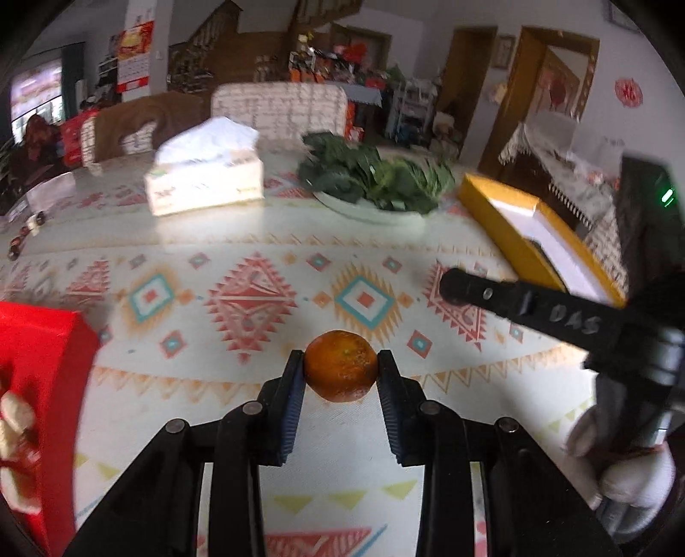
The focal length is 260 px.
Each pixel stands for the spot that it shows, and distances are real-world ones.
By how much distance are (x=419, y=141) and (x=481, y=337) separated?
3783 millimetres

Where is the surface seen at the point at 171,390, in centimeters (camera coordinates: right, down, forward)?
(-11.1, 6.6, 13.6)

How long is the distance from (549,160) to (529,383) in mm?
1547

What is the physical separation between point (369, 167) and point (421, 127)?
3.80 meters

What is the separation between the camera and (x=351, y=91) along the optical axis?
6.884ft

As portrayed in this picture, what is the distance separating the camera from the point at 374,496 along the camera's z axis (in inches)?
4.54

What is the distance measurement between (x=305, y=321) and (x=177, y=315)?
0.338 ft

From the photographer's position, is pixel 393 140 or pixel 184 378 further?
pixel 393 140

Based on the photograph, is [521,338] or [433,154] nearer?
[521,338]

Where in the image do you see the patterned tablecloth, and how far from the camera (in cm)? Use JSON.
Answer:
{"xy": [256, 300], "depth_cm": 19.9}

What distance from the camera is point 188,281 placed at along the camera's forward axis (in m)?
0.20

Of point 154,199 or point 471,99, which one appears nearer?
point 154,199

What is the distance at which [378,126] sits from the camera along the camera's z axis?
3407 mm

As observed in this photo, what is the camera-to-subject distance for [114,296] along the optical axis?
0.17 m

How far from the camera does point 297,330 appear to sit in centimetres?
18.7

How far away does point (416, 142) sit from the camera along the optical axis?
3.21 meters

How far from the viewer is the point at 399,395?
0.269ft

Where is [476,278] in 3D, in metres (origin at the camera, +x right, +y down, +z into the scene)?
(0.077, -0.006, 0.136)
